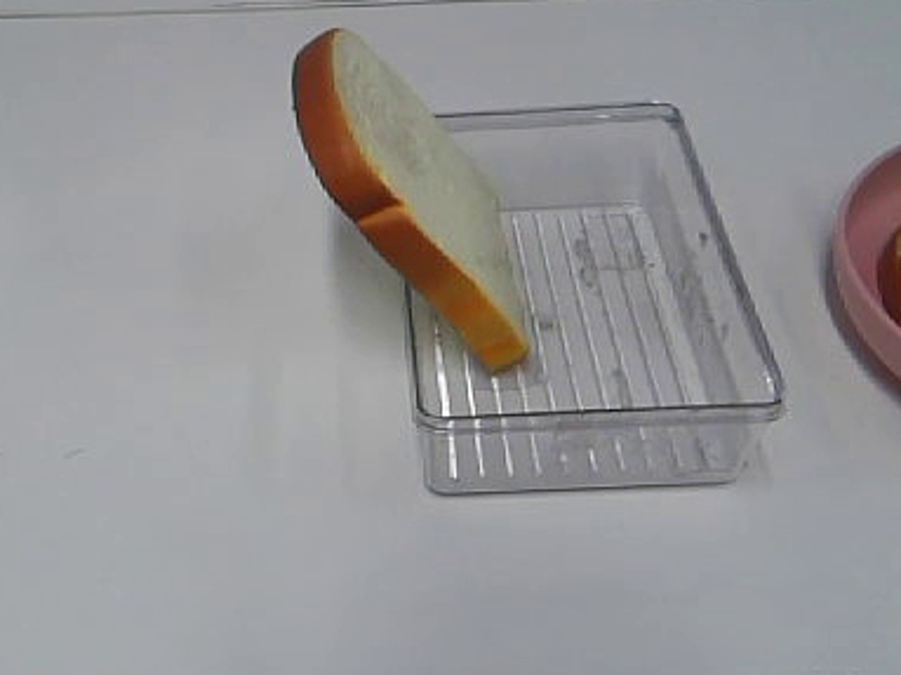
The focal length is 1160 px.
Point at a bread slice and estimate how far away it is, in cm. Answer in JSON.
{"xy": [394, 168], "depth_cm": 43.9}
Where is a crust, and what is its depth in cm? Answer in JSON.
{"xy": [339, 163], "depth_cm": 42.1}
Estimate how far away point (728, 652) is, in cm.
40.5
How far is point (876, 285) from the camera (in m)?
0.513
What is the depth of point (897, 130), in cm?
59.7
